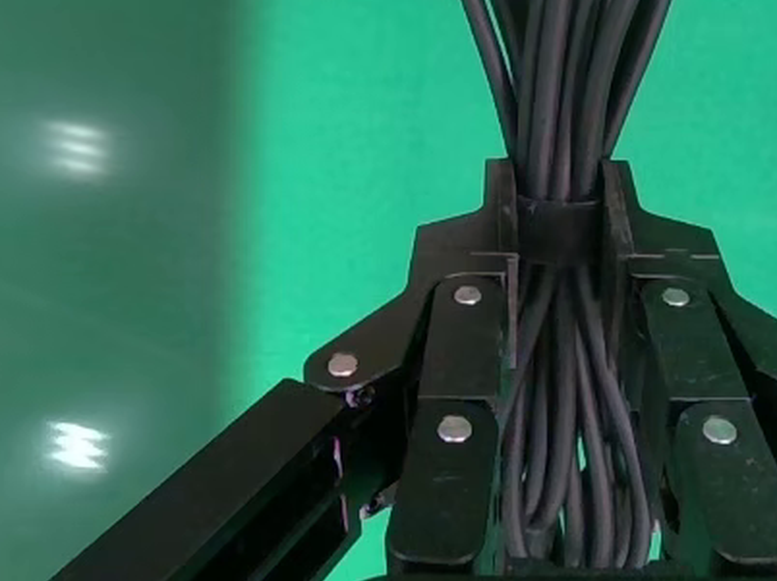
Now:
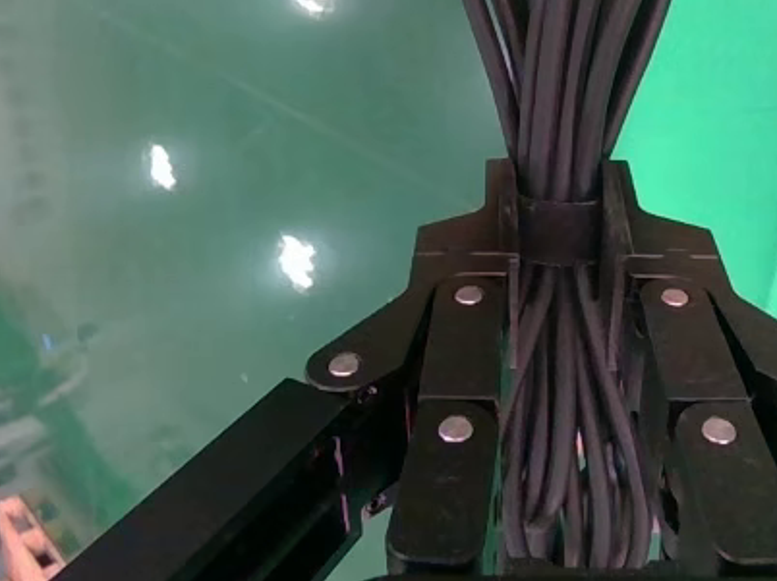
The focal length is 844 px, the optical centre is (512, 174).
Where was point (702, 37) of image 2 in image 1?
[313, 210]
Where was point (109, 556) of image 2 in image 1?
on the gripper
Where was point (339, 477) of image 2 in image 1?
on the gripper
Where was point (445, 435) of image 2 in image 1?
on the gripper
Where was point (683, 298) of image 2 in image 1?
on the gripper
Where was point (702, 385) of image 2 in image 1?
on the gripper
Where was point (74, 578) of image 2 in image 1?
on the gripper
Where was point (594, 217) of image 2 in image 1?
on the gripper
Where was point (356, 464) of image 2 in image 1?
on the gripper
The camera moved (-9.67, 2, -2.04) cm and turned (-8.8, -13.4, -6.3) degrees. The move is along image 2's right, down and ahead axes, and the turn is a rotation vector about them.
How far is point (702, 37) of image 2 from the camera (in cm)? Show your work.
Same point in image 1: (313, 210)
Lens distortion: small
Corrected for the turn = (313, 210) rotated by (8.8, 13.4, 6.3) degrees = (518, 69)
Parallax in x = 518 - 702 = -184 px
Pixels from centre = 518 - 512 = 6 px
Depth = (focal length · move right - pixels from centre · move ahead) / parallax = (844 · (-9.67) - 6 · (-2.04)) / (-184) = (-8161.48 - (-12.24)) / (-184) = -8149.24 / (-184) = 44.3 cm
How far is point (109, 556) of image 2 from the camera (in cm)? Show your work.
Same point in image 1: it moves with the camera, so can't triangulate
Depth by eye ≈ 8.0 cm
